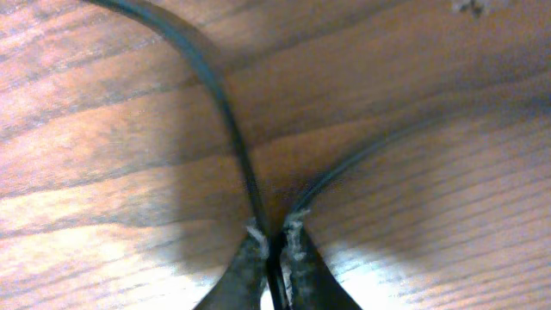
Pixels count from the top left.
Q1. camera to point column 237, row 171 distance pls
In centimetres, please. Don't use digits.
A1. nine centimetres

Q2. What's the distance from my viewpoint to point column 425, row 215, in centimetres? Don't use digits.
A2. nine centimetres

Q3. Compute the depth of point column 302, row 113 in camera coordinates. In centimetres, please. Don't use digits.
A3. nine centimetres

